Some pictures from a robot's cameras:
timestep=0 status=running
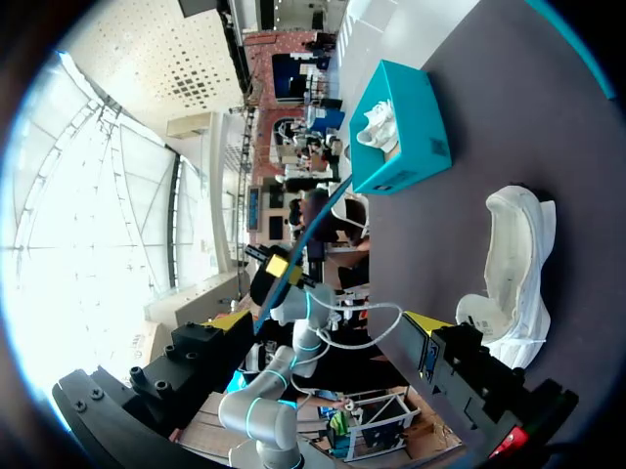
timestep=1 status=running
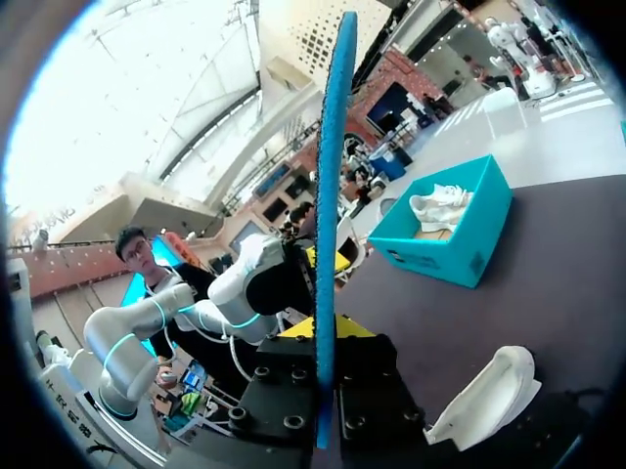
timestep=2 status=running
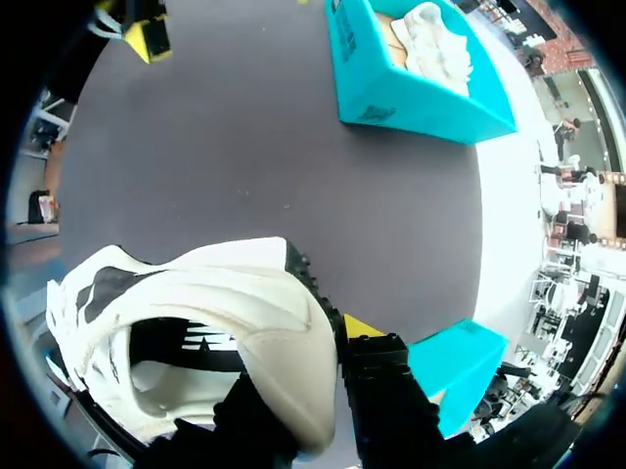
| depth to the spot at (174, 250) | 0.2 metres |
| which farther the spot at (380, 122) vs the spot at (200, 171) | The spot at (380, 122) |
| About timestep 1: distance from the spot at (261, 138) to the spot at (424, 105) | 5.8 metres |
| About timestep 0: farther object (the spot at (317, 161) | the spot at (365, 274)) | The spot at (317, 161) |
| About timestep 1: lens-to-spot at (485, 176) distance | 0.3 metres |
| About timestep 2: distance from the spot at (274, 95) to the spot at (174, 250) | 0.3 metres |
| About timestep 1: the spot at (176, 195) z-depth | 6.0 metres |
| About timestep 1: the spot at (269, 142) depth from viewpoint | 7.2 metres |
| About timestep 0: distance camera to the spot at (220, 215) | 7.0 metres |
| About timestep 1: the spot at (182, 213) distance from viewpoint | 6.1 metres |
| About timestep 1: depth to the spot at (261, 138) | 6.7 metres |
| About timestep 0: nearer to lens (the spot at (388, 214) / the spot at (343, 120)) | The spot at (388, 214) |
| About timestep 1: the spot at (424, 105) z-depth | 4.9 metres |
